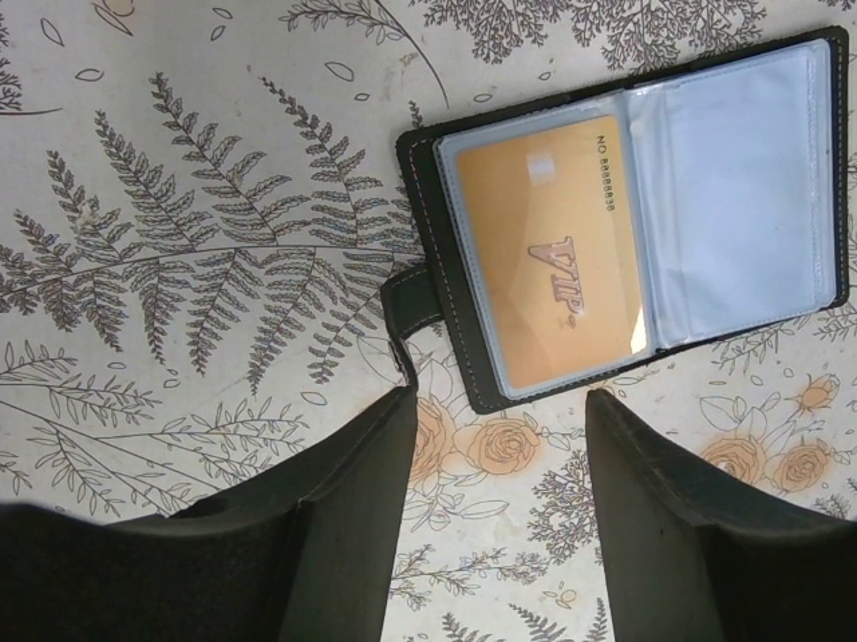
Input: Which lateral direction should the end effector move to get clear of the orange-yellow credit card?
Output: left
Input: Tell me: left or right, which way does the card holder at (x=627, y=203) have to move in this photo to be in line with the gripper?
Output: left
